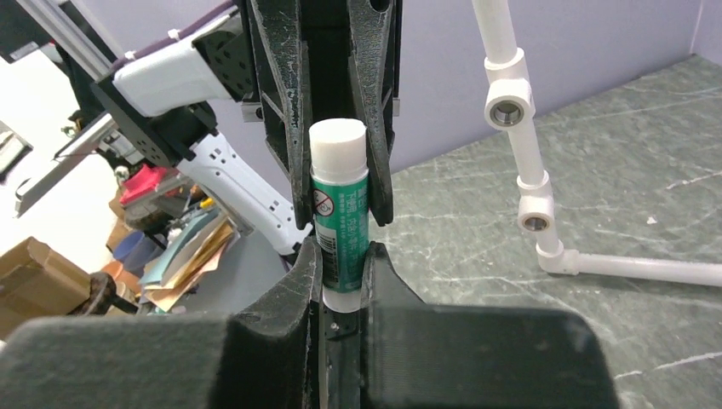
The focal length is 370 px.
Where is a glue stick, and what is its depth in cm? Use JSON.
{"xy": [337, 135], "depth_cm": 10.9}
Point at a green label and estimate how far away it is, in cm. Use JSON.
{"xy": [339, 200], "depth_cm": 11.6}
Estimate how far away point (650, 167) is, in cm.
56.3
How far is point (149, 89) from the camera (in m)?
0.381
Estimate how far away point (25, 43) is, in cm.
71.6
